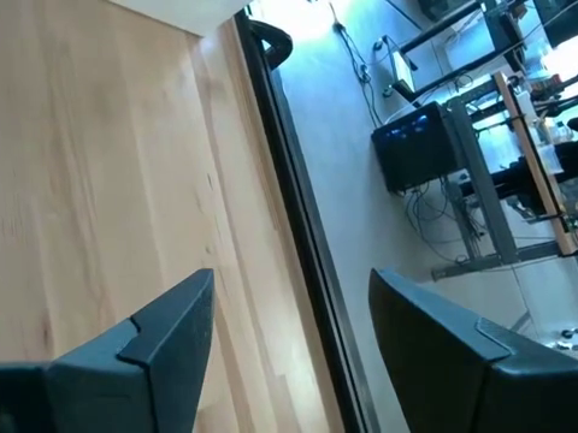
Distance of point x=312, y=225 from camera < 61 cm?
Yes
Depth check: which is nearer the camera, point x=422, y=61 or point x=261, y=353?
Point x=261, y=353
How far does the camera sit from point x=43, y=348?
23.9 cm
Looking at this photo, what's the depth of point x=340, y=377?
45.3 cm
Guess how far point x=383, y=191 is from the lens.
291.9 cm
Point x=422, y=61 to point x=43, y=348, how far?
455.0 cm
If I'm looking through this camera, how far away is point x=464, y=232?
330.2 cm
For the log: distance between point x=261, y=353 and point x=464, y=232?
326.0 cm
